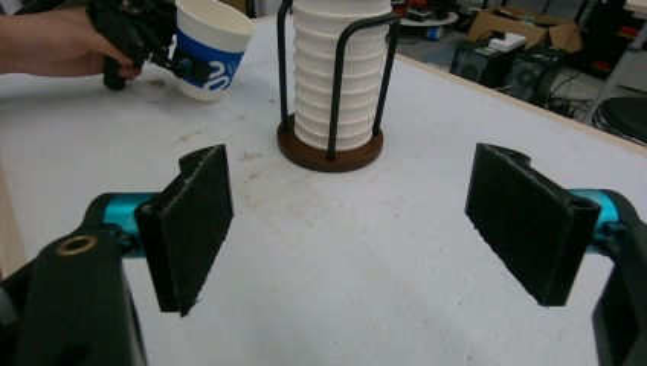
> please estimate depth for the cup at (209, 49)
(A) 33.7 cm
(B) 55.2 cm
(A) 33.7 cm
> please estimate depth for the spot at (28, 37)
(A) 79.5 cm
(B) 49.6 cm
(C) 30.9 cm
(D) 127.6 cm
(C) 30.9 cm
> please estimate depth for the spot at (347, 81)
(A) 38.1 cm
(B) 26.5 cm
(B) 26.5 cm
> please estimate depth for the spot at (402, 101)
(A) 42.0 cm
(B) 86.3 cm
(A) 42.0 cm
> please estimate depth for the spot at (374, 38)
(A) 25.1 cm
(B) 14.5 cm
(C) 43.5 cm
(A) 25.1 cm
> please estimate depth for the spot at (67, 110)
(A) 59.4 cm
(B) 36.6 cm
(B) 36.6 cm
